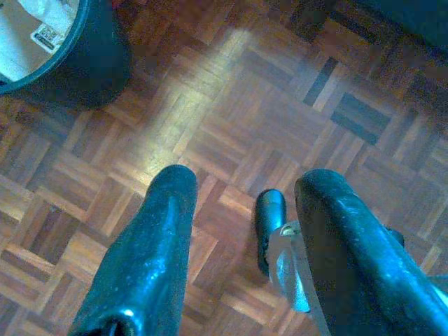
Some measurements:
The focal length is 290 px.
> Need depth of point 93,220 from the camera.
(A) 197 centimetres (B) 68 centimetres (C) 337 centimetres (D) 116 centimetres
(B)
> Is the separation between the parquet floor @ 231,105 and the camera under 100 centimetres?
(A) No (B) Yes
(B)
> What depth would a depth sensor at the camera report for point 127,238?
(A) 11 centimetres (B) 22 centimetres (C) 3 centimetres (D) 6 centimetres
(D)
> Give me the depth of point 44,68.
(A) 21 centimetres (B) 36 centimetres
(B)
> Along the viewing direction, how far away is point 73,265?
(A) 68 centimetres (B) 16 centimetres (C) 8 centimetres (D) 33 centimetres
(A)
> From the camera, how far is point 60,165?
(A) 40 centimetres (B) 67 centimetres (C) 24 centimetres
(B)
